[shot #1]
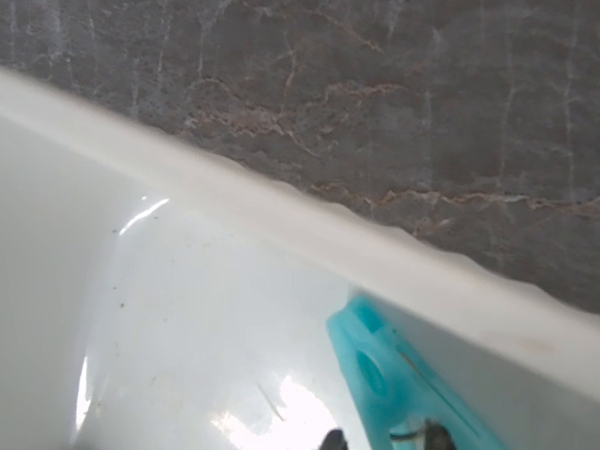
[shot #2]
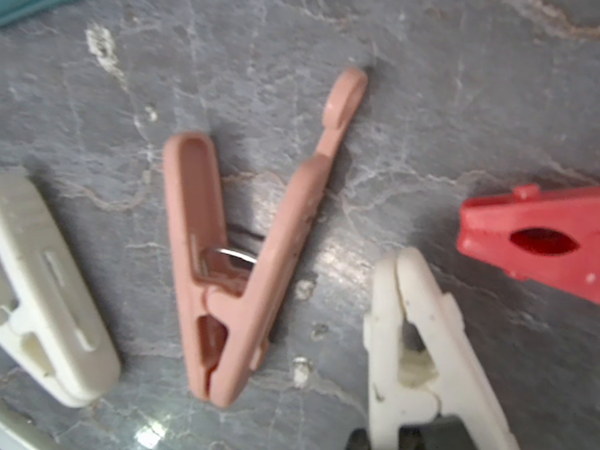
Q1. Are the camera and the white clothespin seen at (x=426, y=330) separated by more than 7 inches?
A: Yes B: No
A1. B

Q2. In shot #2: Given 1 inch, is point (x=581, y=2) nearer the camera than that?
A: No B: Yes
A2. A

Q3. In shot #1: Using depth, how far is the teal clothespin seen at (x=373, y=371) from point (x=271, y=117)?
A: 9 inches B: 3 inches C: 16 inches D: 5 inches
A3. B

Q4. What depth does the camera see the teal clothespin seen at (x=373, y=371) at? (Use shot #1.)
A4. 4 inches.

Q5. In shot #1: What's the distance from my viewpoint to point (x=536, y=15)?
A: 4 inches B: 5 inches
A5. A

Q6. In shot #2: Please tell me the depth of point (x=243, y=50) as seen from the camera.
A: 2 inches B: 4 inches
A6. B

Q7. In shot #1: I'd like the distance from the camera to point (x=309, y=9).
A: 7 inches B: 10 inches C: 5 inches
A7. C

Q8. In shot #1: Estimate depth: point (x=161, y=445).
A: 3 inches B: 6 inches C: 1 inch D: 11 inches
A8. B

